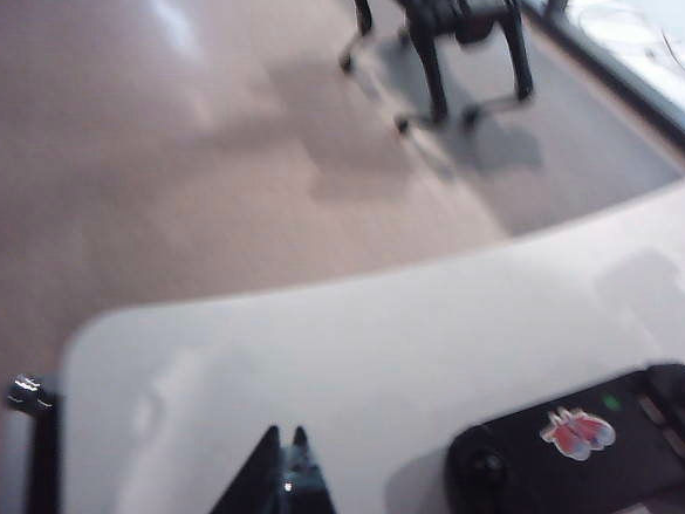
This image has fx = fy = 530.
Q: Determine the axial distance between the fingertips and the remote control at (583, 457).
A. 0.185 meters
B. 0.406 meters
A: A
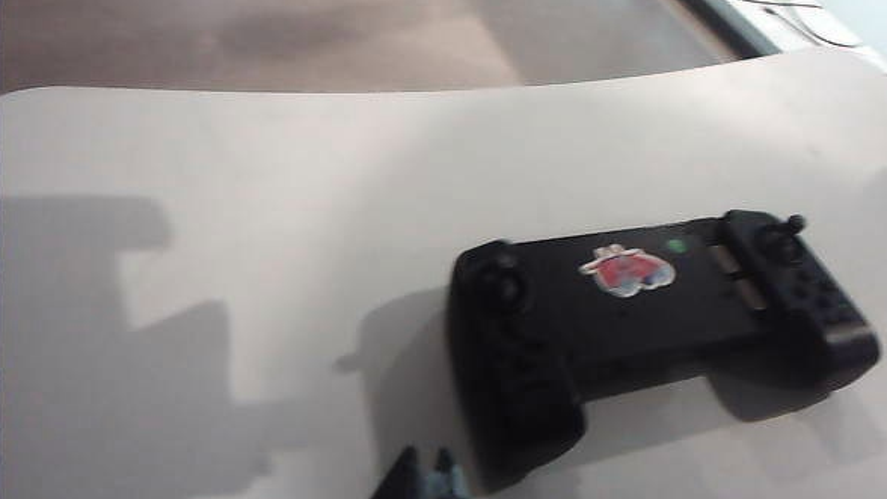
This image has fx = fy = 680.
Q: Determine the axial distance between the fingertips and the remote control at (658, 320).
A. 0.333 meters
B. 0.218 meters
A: B
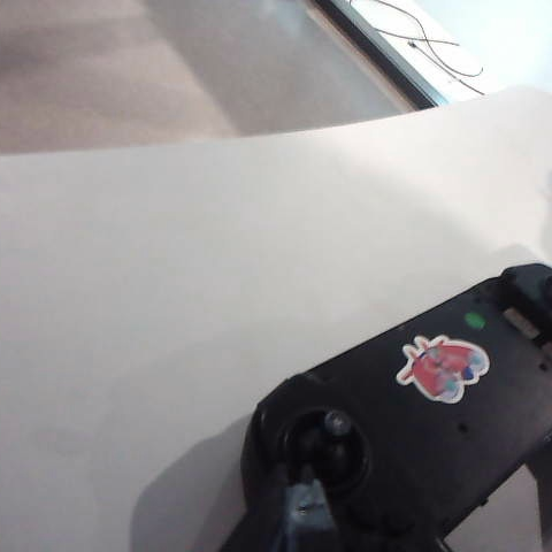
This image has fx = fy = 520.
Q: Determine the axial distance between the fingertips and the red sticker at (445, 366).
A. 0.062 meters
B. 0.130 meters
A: B
